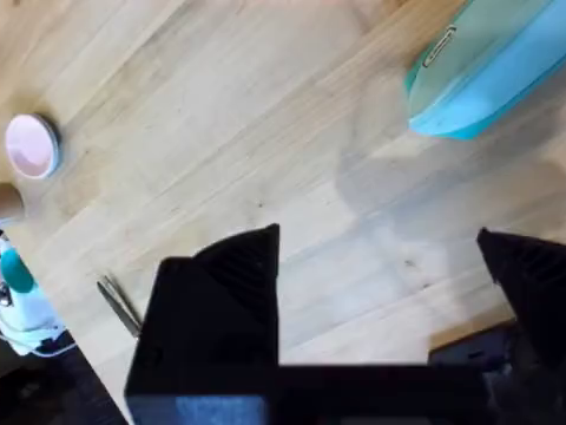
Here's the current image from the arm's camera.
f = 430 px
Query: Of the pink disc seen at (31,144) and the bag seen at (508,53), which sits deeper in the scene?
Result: The more distant is the pink disc.
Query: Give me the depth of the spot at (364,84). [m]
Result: It's 0.39 m away.
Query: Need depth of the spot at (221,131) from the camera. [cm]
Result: 45 cm.
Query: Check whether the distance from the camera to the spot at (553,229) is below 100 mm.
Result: no
